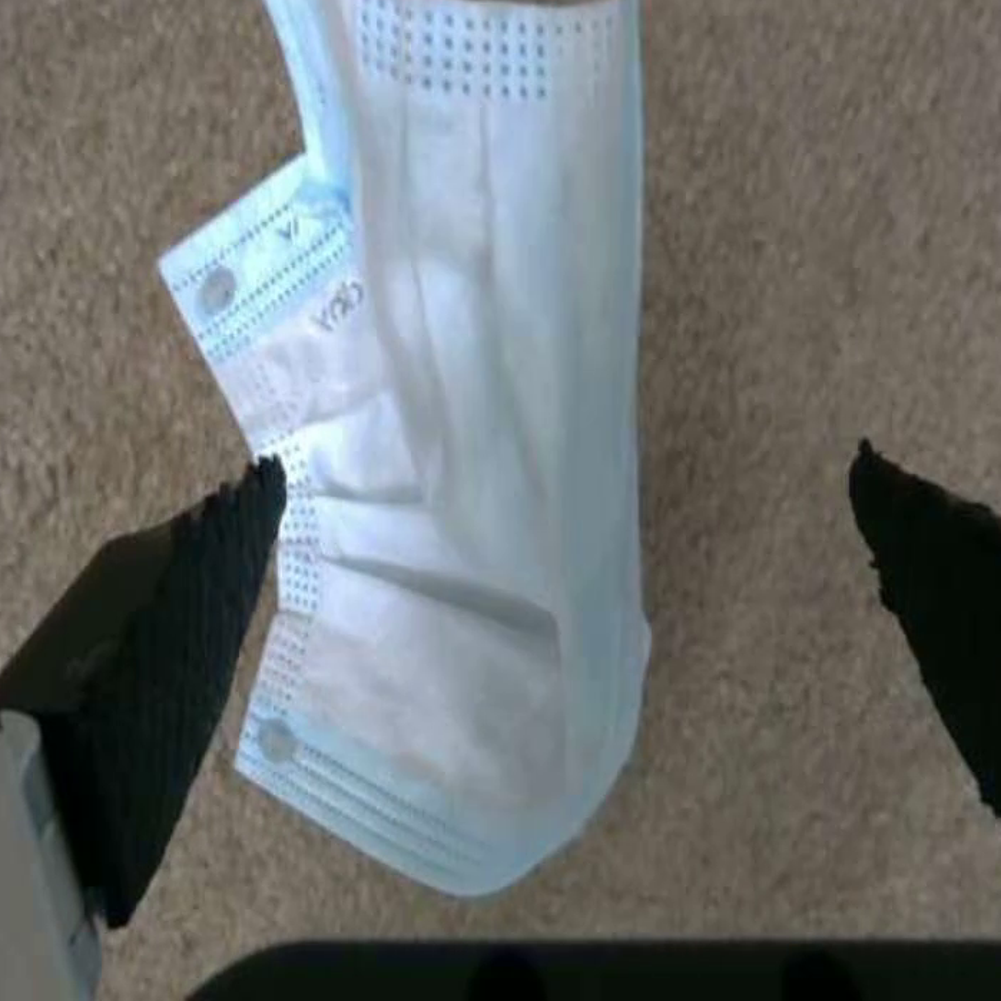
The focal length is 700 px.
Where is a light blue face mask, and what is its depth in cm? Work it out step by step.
Position in the image: (411, 308)
Endpoints: (246, 434), (635, 428)
Size in the image = √((635 − 246)² + (434 − 428)²) = 389 px
Real size ≈ 8.0 cm
Distance = focal length × real size / size in the image = 700 × 8.0 / 389 = 14.4 cm
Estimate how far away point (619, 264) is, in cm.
13.0
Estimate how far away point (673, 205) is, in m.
0.14
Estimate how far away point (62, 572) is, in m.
0.15
